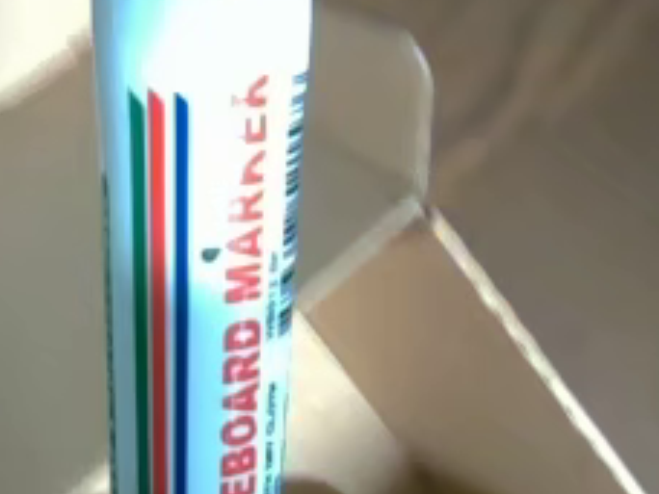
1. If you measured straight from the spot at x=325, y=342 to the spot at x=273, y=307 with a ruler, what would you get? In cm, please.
25.4 centimeters
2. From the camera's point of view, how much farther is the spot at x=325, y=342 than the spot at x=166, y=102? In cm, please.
26.1 centimeters
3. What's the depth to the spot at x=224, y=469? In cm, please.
7.3 centimeters
